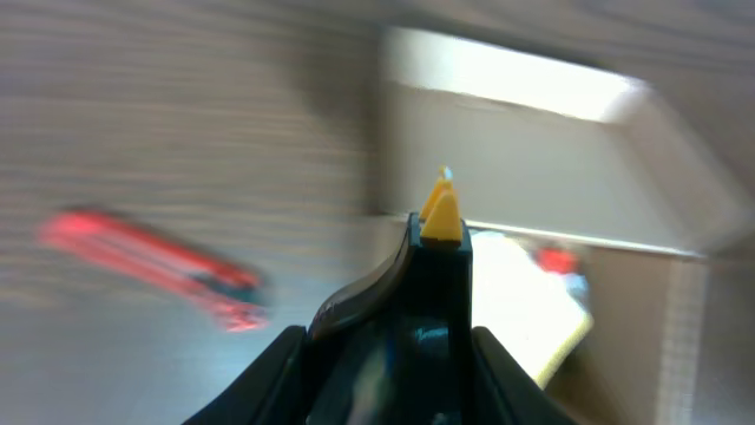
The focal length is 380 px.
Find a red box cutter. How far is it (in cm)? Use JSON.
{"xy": [87, 231], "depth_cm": 25.8}
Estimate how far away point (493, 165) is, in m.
0.251
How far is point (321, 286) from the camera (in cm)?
29.3
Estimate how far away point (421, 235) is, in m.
0.076
